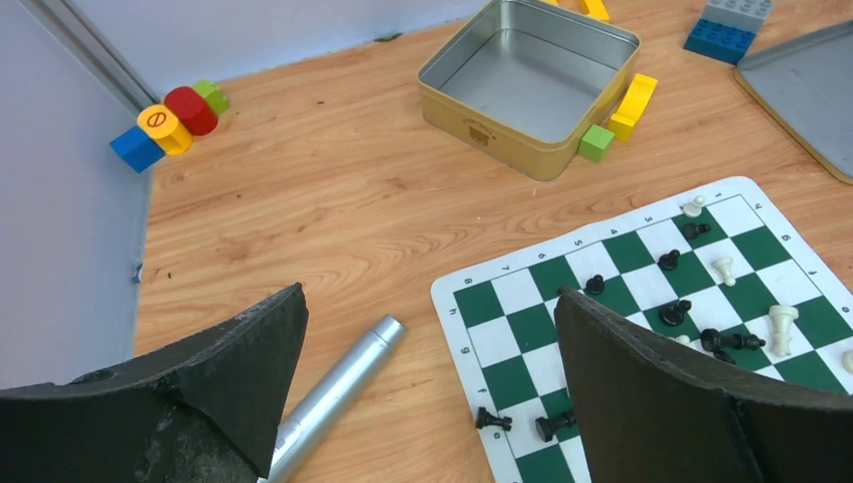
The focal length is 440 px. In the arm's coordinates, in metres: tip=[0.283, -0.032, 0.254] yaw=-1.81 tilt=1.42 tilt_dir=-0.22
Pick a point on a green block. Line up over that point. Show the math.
Green block: at (596, 141)
Going straight down, the gripper lands at: (472, 412)
Offset right in the image ≈ 0.138 m
Offset up in the image ≈ 0.252 m
Image right, in the arm's axes = (cos(yaw), sin(yaw)) = (cos(-1.81), sin(-1.81)) = (-0.237, -0.972)
Image up, in the arm's axes = (-sin(yaw), cos(yaw)) = (0.972, -0.237)
Move = offset right · image right + offset up · image up = 0.138 · (-0.237, -0.972) + 0.252 · (0.972, -0.237) = (0.212, -0.194) m
Goal = tip + move = (0.283, -0.032) + (0.212, -0.194) = (0.495, -0.226) m
Distance to move = √(0.212² + (-0.194)²) = 0.287 m
Lined up before the move (within 0.02 m)? 0.287 ≥ 0.02, so no
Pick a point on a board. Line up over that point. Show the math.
Board: at (493, 297)
Going straight down, the gripper lands at: (472, 412)
Offset right in the image ≈ 0.023 m
Offset up in the image ≈ 0.099 m
Image right, in the arm's axes = (cos(yaw), sin(yaw)) = (cos(-1.81), sin(-1.81)) = (-0.237, -0.972)
Image up, in the arm's axes = (-sin(yaw), cos(yaw)) = (0.972, -0.237)
Move = offset right · image right + offset up · image up = 0.023 · (-0.237, -0.972) + 0.099 · (0.972, -0.237) = (0.091, -0.046) m
Goal = tip + move = (0.283, -0.032) + (0.091, -0.046) = (0.374, -0.078) m
Distance to move = √(0.091² + (-0.046)²) = 0.102 m
Lined up before the move (within 0.02 m)? 0.102 ≥ 0.02, so no
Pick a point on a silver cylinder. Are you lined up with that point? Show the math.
Silver cylinder: at (312, 418)
Going straight down, the gripper lands at: (472, 412)
Offset right in the image ≈ -0.124 m
Offset up in the image ≈ -0.008 m
Image right, in the arm's axes = (cos(yaw), sin(yaw)) = (cos(-1.81), sin(-1.81)) = (-0.237, -0.972)
Image up, in the arm's axes = (-sin(yaw), cos(yaw)) = (0.972, -0.237)
Move = offset right · image right + offset up · image up = -0.124 · (-0.237, -0.972) + (-0.008) · (0.972, -0.237) = (0.022, 0.122) m
Goal = tip + move = (0.283, -0.032) + (0.022, 0.122) = (0.305, 0.090) m
Distance to move = √(0.022² + 0.122²) = 0.124 m
Lined up (within 0.02 m)? 0.124 ≥ 0.02, so no
